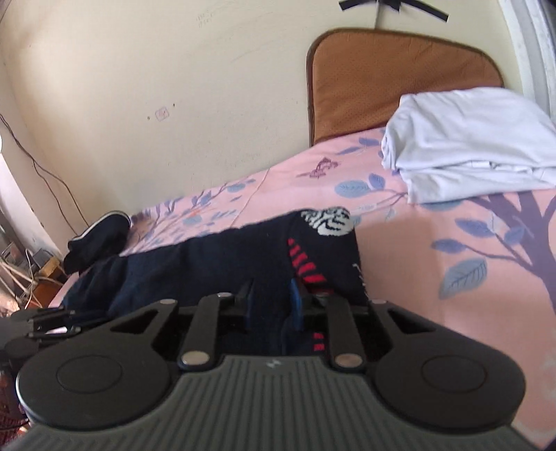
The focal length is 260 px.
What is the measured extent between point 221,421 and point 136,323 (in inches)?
1.96

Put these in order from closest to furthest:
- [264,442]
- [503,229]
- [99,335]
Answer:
[264,442] → [99,335] → [503,229]

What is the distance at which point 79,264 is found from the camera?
0.490 m

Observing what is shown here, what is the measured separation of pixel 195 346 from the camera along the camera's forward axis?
0.062 meters

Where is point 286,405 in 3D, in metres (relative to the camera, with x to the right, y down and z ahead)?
(0.001, 0.034, 0.043)

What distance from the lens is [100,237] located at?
51.9 cm

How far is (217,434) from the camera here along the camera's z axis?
37mm

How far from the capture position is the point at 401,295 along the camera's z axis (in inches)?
7.47

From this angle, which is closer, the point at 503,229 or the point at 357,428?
the point at 357,428

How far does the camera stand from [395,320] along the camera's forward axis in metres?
0.078

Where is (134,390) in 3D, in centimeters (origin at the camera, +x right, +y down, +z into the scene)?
(-3.2, 3.5, 4.3)

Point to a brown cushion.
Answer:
(393, 80)

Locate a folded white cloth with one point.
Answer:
(469, 146)

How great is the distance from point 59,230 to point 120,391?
3.203 feet

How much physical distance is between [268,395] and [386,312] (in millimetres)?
51

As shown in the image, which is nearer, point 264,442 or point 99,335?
point 264,442

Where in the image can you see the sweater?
(209, 267)

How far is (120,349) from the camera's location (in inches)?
2.16

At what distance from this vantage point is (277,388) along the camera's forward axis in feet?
0.159
